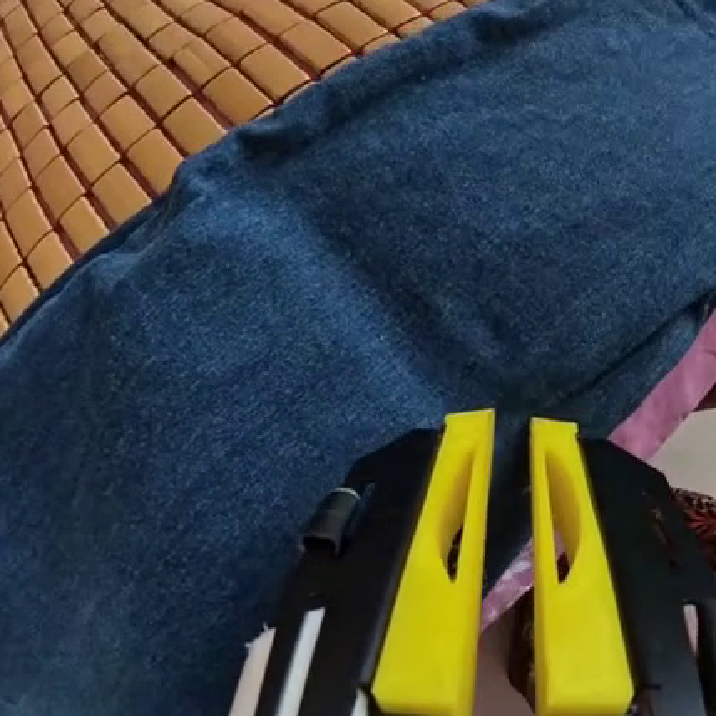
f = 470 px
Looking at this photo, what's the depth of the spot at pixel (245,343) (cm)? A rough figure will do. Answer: The z-distance from the camera to the spot at pixel (245,343) is 19 cm.
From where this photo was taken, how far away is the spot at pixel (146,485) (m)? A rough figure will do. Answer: Seen from the camera, the spot at pixel (146,485) lies at a depth of 0.18 m.
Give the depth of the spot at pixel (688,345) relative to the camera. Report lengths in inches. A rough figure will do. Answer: Measured from the camera, the spot at pixel (688,345) is 7 in away.
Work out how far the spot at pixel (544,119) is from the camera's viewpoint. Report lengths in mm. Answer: Seen from the camera, the spot at pixel (544,119) lies at a depth of 199 mm.
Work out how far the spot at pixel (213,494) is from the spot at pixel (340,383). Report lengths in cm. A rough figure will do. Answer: The distance of the spot at pixel (213,494) from the spot at pixel (340,383) is about 6 cm.
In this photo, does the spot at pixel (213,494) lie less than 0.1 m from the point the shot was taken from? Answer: no
